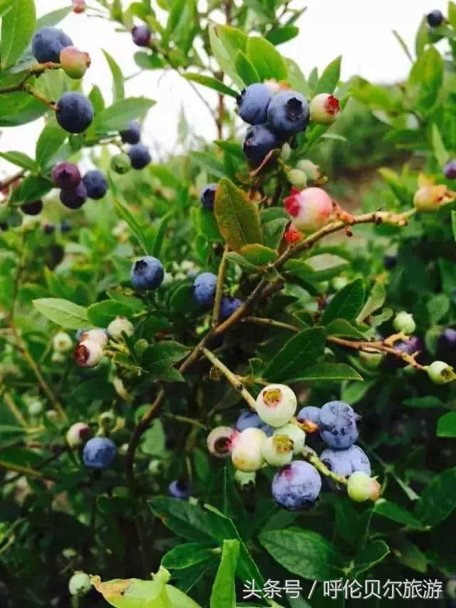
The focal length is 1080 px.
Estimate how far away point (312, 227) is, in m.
0.323
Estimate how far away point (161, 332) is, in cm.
41.2
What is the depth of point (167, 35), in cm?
50.9
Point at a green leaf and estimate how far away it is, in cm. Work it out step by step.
Pixel: (192, 520)
Edge pixels: (149, 504), (238, 537)
Span in the image = √((238 - 149)² + (537 - 504)²) = 95 px
Physical span ≈ 3.3 cm
Depth = focal length × physical span / span in the image = 1080 × 3.3 / 95 = 37.5 cm
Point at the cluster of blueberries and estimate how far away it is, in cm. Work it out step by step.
Pixel: (288, 442)
Edge pixels: (217, 427), (370, 469)
Span in the image = √((370 - 217)² + (469 - 427)²) = 159 px
Physical span ≈ 4.7 cm
Depth = focal length × physical span / span in the image = 1080 × 4.7 / 159 = 31.9 cm
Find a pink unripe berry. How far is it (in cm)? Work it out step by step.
Pixel: (309, 208)
Edge pixels: (284, 198), (330, 217)
Span in the image = √((330 - 284)² + (217 - 198)²) = 50 px
Physical span ≈ 1.5 cm
Depth = focal length × physical span / span in the image = 1080 × 1.5 / 50 = 32.4 cm
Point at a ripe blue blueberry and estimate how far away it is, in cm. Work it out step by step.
Pixel: (296, 486)
Edge pixels: (278, 504), (314, 467)
Span in the image = √((314 - 278)² + (504 - 467)²) = 52 px
Physical span ≈ 1.5 cm
Depth = focal length × physical span / span in the image = 1080 × 1.5 / 52 = 31.2 cm
